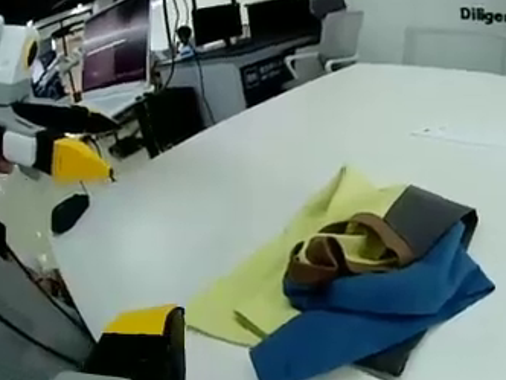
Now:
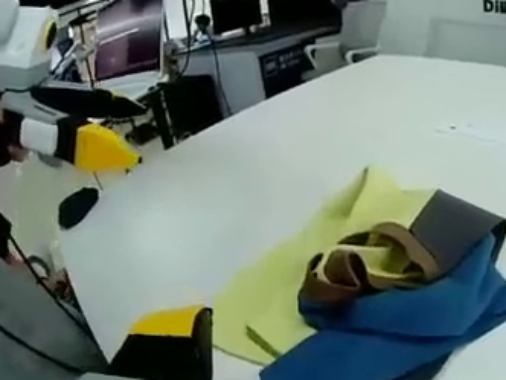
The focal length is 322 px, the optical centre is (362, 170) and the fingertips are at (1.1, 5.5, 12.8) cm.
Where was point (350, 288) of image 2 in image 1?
[329, 269]
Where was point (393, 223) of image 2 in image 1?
[369, 213]
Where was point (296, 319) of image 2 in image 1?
[281, 302]
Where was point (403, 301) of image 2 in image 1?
[379, 284]
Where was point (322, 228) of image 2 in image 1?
[302, 225]
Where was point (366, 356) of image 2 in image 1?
[347, 334]
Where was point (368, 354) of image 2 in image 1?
[348, 332]
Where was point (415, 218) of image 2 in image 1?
[389, 209]
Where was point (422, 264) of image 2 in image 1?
[397, 250]
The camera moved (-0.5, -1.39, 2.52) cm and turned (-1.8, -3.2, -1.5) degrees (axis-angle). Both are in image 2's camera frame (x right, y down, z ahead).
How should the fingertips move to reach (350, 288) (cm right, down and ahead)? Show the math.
Match in image 1: (329, 269)
Lens distortion: small
Without the rotation = (329, 269) rotated by (1.8, 3.2, 1.5) degrees = (345, 257)
Shift in y = 257 - 288 = -31 px
Pixels from centre = 257 - 170 = 87 px
Depth = (focal length * move down - pixels from centre * move ahead) / shift = (322 * (-1.39) - 87 * 2.52) / (-31) = (-447.58 - 219.24) / (-31) = -666.82 / (-31) = 21.5 cm
Right of the camera: about -0.9 cm
Down from the camera: about 8.3 cm
From the fingertips = (right, down, depth) - fingertips = (-0.9, 8.3, 21.5) - (1.1, 5.5, 12.8) = (-2.0, 2.8, 8.7) cm
Is that point where the fingertips would close? no
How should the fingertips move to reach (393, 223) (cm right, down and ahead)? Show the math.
Match in image 1: (369, 213)
Lens distortion: small
Without the rotation = (369, 213) rotated by (1.8, 3.2, 1.5) degrees = (386, 203)
Shift in y = 203 - 223 = -20 px
Pixels from centre = 203 - 170 = 33 px
Depth = (focal length * move down - pixels from centre * move ahead) / shift = (322 * (-1.39) - 33 * 2.52) / (-20) = (-447.58 - 83.16) / (-20) = -530.74 / (-20) = 26.5 cm
Right of the camera = (x - centre x) * depth / focal length = (393 - 362) * 26.5 / 322 = 2.6 cm
Down from the camera = (y - centre y) * depth / focal length = (223 - 170) * 26.5 / 322 = 4.4 cm
From the fingertips = (right, down, depth) - fingertips = (2.6, 4.4, 26.5) - (1.1, 5.5, 12.8) = (1.5, -1.1, 13.7) cm
Is that point where the fingertips would close? no
